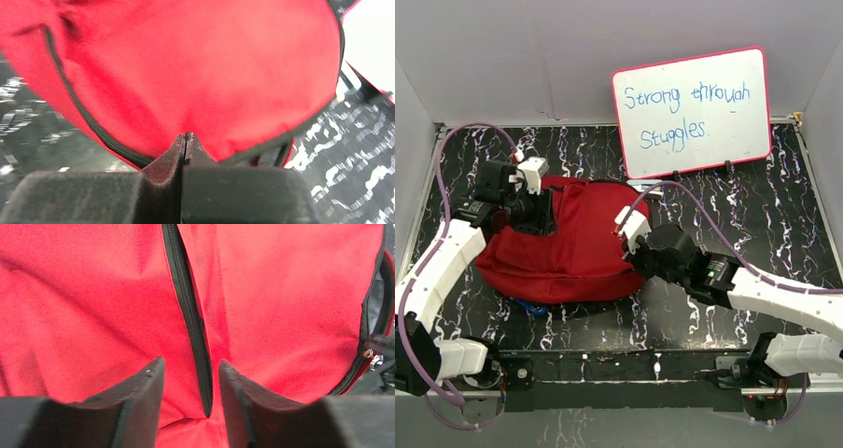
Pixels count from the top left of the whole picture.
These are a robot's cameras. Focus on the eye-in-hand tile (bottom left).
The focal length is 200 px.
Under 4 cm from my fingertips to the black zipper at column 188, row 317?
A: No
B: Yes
A
